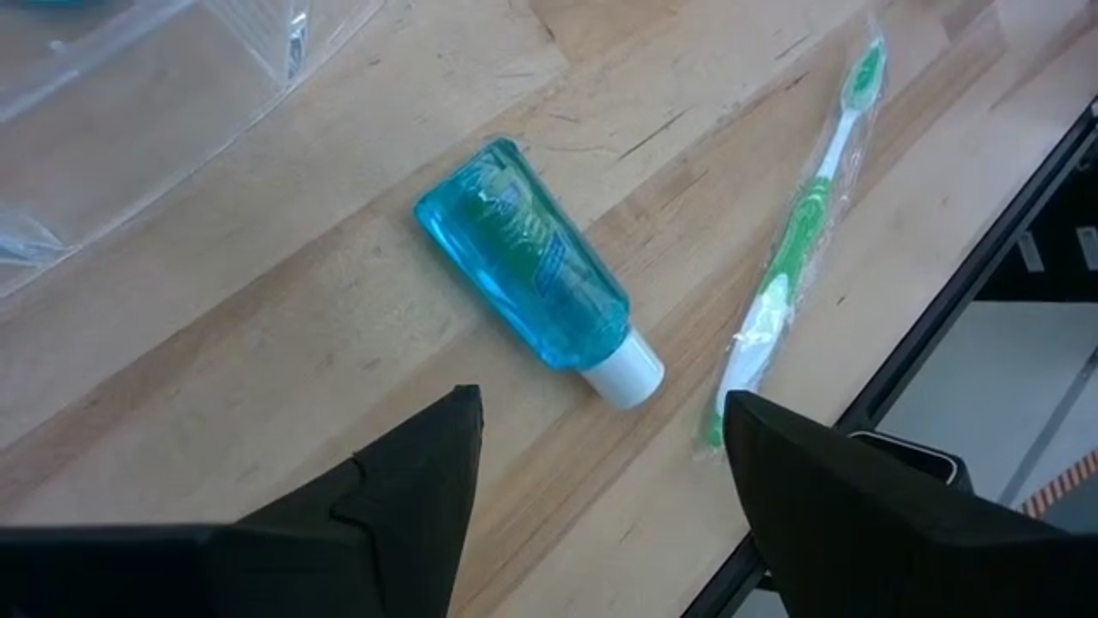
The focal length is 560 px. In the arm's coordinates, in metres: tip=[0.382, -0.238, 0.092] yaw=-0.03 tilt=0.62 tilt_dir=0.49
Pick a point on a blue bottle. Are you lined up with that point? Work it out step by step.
Blue bottle: pixel (532, 284)
Where the gripper would land if lowered straight down: (463, 366)
Error right in the picture: about 0.013 m
Error up in the picture: about 0.025 m
Picture right, in the arm's axes = (cos(yaw), sin(yaw)) = (cos(-0.03), sin(-0.03)) = (1.000, -0.030)
Picture up, in the arm's axes = (-sin(yaw), cos(yaw)) = (0.030, 1.000)
Move = error right * picture right + error up * picture up = 0.013 * (1.000, -0.030) + 0.025 * (0.030, 1.000) = (0.014, 0.025) m
Target = tip + move = (0.382, -0.238) + (0.014, 0.025) = (0.396, -0.213) m
Length of the move = sqrt(0.014^2 + 0.025^2) = 0.029 m
Lined up (within 0.02 m)? 0.029 >= 0.02, so no
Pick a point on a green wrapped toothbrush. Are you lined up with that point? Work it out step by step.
Green wrapped toothbrush: pixel (798, 256)
Where the gripper would land if lowered straight down: (463, 366)
Error right in the picture: about 0.132 m
Error up in the picture: about 0.036 m
Picture right, in the arm's axes = (cos(yaw), sin(yaw)) = (cos(-0.03), sin(-0.03)) = (1.000, -0.030)
Picture up, in the arm's axes = (-sin(yaw), cos(yaw)) = (0.030, 1.000)
Move = error right * picture right + error up * picture up = 0.132 * (1.000, -0.030) + 0.036 * (0.030, 1.000) = (0.133, 0.032) m
Target = tip + move = (0.382, -0.238) + (0.133, 0.032) = (0.515, -0.206) m
Length of the move = sqrt(0.133^2 + 0.032^2) = 0.137 m
Lined up (within 0.02 m)? 0.137 >= 0.02, so no
